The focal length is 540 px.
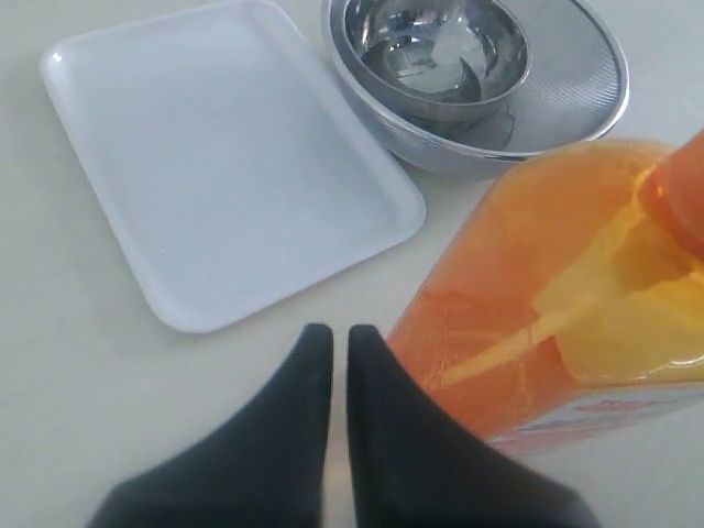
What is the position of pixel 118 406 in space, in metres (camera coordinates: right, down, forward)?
(-0.127, 0.091, 0.299)

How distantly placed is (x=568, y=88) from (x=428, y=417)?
37.7 cm

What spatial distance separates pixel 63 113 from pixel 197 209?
12.8 centimetres

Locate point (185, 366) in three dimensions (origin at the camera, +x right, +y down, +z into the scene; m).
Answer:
(-0.095, 0.073, 0.314)

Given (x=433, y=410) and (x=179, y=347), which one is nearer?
(x=433, y=410)

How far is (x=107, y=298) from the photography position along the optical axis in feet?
1.083

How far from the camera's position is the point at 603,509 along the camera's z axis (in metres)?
0.303

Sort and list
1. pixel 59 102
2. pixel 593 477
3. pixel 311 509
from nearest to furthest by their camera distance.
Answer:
pixel 311 509 < pixel 593 477 < pixel 59 102

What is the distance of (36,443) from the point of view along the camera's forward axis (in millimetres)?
284

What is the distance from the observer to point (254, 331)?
33.1 cm

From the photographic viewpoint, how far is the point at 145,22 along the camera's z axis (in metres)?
0.458

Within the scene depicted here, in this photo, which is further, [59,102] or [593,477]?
[59,102]

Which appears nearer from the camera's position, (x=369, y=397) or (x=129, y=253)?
(x=369, y=397)

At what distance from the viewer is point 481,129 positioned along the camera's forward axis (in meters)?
0.378

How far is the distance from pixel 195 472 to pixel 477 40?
394 millimetres

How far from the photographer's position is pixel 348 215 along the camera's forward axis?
0.383 meters

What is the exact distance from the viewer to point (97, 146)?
1.268 ft

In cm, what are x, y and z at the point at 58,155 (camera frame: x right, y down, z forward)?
(-20.2, -5.8, 37.9)

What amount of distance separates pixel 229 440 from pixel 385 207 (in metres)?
0.326

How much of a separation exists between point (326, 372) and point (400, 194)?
312 mm

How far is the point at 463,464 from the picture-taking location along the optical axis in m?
0.060

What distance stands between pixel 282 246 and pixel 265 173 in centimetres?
6.3

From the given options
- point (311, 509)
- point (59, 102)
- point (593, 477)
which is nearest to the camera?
point (311, 509)
